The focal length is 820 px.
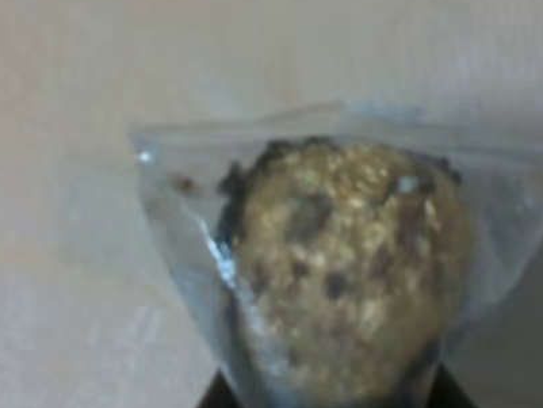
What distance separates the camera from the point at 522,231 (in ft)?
0.71

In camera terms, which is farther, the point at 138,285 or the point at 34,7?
the point at 138,285

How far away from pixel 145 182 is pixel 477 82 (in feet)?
0.29

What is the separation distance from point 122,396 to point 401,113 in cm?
11.0

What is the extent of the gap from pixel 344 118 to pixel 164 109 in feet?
0.15

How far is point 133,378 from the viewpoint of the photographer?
0.23 meters

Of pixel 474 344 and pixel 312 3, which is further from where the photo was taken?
pixel 474 344

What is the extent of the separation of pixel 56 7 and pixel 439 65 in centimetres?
9.3

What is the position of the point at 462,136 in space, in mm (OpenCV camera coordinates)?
(49, -17, 209)

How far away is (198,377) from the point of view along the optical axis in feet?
0.76

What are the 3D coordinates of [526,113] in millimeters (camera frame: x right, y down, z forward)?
(64, -23, 207)

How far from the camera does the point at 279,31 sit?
0.654 ft

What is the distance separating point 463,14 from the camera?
0.651 feet

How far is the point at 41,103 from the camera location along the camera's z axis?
20.4cm

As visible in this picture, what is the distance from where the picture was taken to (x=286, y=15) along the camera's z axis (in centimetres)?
19.8

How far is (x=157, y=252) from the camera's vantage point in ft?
0.72

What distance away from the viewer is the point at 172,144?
8.16 inches

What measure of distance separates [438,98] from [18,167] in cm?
10.7

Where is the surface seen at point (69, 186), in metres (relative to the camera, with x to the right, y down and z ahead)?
(-0.051, -0.004, 0.212)

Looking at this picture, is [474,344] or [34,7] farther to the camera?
[474,344]

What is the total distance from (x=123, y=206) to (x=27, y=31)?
1.91 inches
